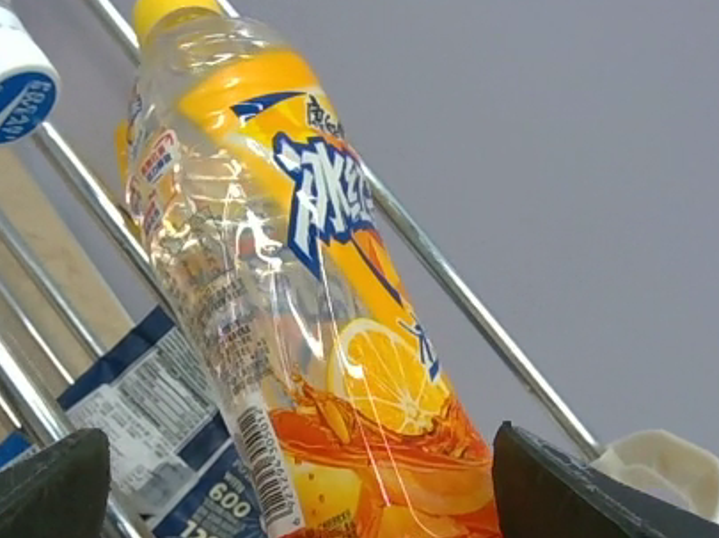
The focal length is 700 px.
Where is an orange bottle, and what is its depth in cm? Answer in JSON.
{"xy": [327, 435], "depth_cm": 15.2}
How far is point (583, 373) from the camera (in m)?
0.371
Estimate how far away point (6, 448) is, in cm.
31.0
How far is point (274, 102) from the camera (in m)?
0.184
